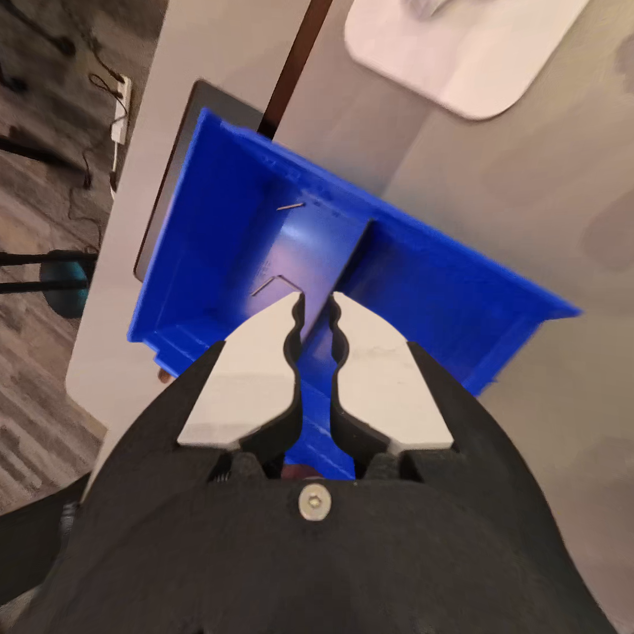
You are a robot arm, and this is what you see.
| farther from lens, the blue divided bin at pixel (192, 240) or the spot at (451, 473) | the blue divided bin at pixel (192, 240) |
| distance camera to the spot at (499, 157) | 231 millimeters |
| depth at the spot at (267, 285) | 314 millimeters |
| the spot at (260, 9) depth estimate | 266 millimeters |
